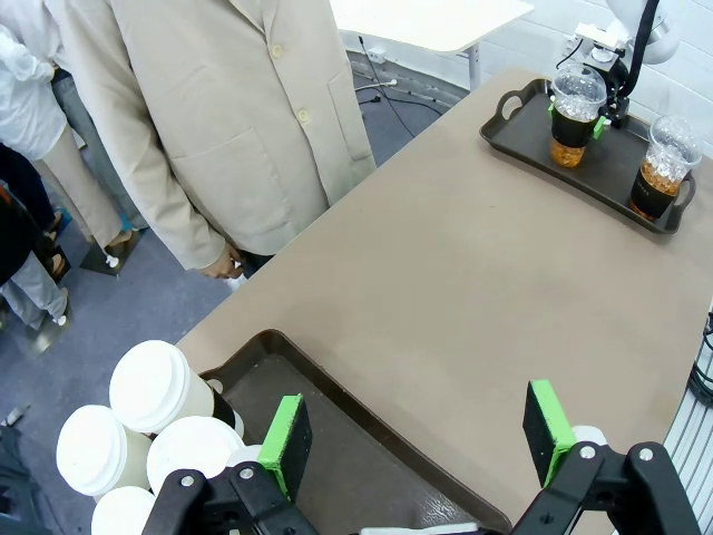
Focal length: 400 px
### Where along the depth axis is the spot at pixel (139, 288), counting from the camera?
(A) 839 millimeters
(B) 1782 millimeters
B

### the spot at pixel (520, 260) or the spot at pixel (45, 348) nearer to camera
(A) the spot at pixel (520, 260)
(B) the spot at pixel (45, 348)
A

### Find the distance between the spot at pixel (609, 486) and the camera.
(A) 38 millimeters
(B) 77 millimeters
B

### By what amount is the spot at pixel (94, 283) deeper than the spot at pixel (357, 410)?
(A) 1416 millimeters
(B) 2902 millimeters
A

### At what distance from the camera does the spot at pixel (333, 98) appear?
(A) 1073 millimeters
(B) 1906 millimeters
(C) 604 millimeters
C

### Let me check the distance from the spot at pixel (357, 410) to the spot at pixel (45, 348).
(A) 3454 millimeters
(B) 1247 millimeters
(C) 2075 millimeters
C

